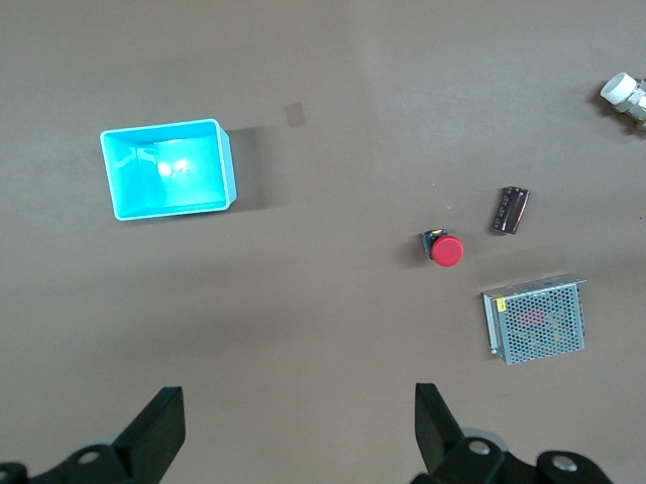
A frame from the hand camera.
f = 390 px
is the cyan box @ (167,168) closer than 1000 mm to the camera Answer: yes
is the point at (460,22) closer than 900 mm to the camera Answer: yes
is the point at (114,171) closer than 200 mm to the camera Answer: no
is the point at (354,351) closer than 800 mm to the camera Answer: yes
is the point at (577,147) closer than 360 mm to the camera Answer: no
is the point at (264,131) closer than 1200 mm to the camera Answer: yes
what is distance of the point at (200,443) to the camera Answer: 605 mm
